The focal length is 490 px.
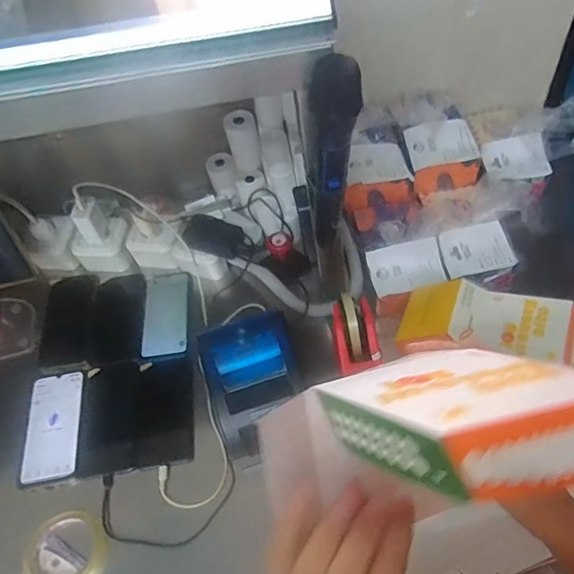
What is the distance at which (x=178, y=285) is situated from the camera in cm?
83.6

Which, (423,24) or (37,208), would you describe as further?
(37,208)

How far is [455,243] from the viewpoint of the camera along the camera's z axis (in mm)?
734

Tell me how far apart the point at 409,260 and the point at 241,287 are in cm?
29.1

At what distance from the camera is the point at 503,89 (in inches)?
34.12

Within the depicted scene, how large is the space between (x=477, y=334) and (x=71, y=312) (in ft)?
2.185

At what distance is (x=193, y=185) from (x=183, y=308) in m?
0.250

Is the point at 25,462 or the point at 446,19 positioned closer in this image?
the point at 25,462

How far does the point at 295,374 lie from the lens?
638 millimetres

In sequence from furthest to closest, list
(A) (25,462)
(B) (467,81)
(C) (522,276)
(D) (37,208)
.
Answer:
(C) (522,276) → (D) (37,208) → (B) (467,81) → (A) (25,462)

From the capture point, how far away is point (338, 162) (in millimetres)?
525

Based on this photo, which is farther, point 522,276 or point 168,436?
point 522,276

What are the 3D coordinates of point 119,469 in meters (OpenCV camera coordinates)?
(-0.228, 0.253, 0.676)

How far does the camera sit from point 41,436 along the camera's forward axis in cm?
71.1

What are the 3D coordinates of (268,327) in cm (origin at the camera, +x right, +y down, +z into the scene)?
(-2.2, 5.6, 65.3)

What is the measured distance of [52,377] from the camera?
2.510 ft

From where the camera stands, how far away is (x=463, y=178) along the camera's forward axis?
79.7 centimetres

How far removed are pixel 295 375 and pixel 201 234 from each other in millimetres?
298

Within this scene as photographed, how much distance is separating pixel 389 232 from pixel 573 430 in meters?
0.638

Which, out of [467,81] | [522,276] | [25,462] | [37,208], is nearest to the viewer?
[25,462]

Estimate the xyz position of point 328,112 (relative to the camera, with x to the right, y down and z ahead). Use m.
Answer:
(0.042, -0.165, 0.494)

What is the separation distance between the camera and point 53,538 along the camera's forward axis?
0.622m

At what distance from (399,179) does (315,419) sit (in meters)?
0.596
